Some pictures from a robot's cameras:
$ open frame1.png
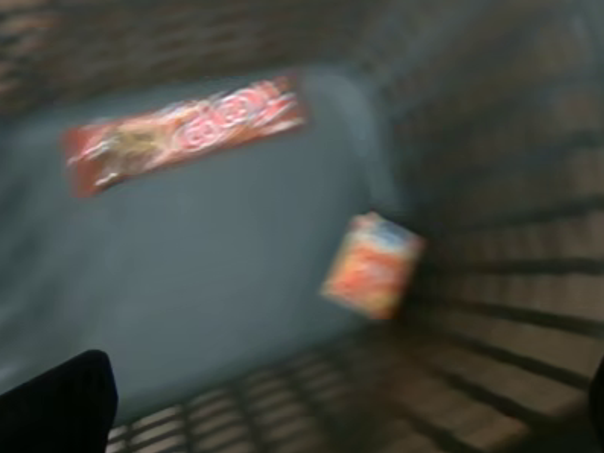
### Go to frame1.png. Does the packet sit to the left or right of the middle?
left

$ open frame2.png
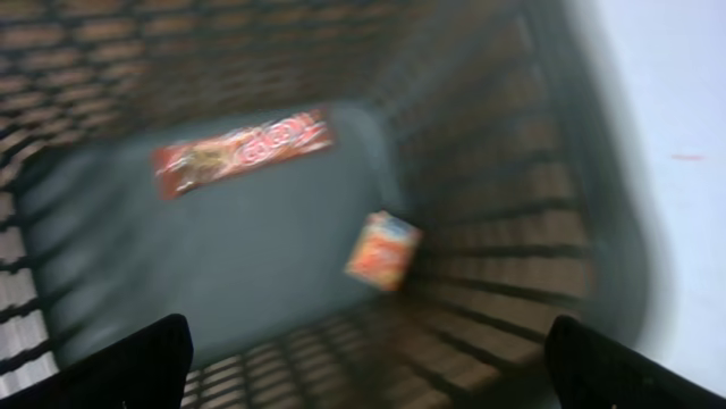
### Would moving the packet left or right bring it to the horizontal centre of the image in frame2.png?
right

